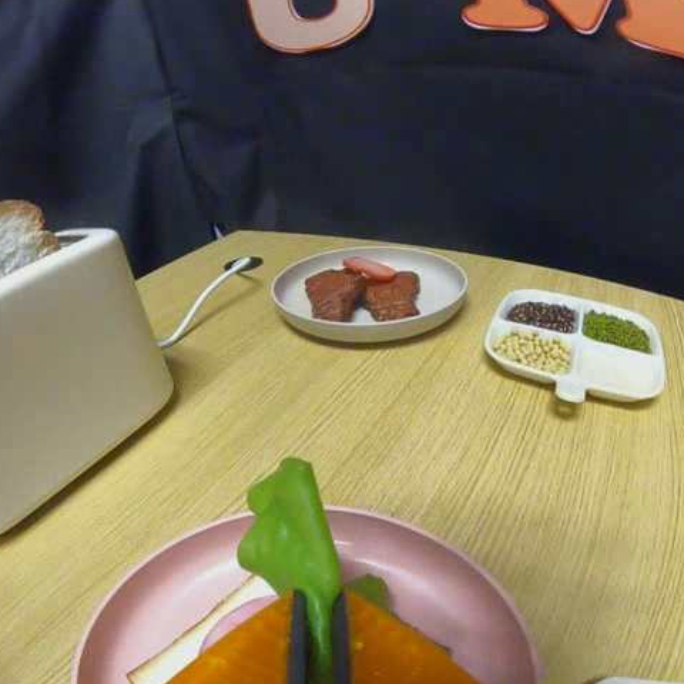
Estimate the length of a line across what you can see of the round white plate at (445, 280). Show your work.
Actual size: about 19.7 cm
Opposite edges: (274, 300), (466, 288)
Size in the image = sqrt((466 - 274)^2 + (300 - 288)^2) = 192 px
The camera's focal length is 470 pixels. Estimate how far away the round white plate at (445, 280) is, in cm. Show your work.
Depth = focal length * actual size / size in the image = 470 * 19.7 / 192 = 48.2 cm
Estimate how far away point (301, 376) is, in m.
0.38
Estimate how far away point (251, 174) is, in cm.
87.9
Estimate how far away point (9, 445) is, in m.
0.24
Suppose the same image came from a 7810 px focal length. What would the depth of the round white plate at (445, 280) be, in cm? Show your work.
Depth = focal length * actual size / size in the image = 7810 * 19.7 / 192 = 801.3 cm
